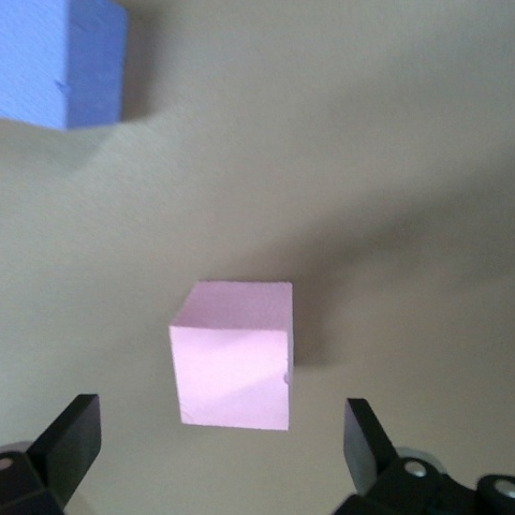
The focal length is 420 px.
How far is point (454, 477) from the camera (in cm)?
29.4
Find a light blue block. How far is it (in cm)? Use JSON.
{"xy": [32, 61], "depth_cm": 17.4}
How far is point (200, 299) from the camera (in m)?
0.24
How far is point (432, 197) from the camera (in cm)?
23.2
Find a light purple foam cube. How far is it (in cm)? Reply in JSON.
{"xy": [232, 327], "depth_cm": 20.8}
